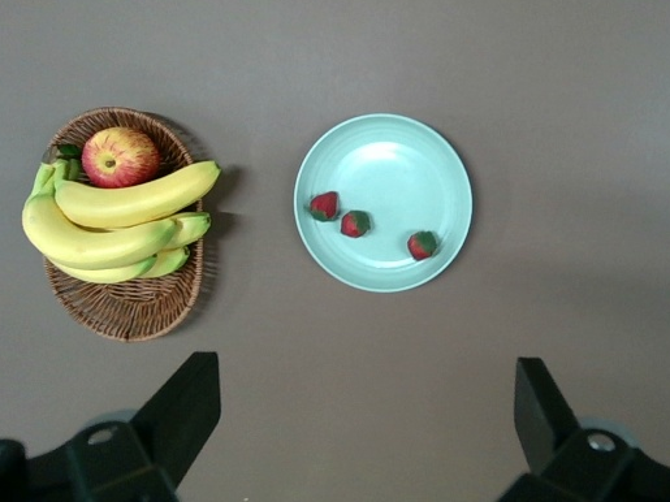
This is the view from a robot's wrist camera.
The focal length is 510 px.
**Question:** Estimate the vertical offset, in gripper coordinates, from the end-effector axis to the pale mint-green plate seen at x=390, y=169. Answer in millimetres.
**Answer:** Up 55 millimetres.

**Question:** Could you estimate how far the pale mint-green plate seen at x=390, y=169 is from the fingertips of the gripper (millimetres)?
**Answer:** 422 millimetres.

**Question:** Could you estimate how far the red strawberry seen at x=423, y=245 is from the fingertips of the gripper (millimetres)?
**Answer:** 392 millimetres.

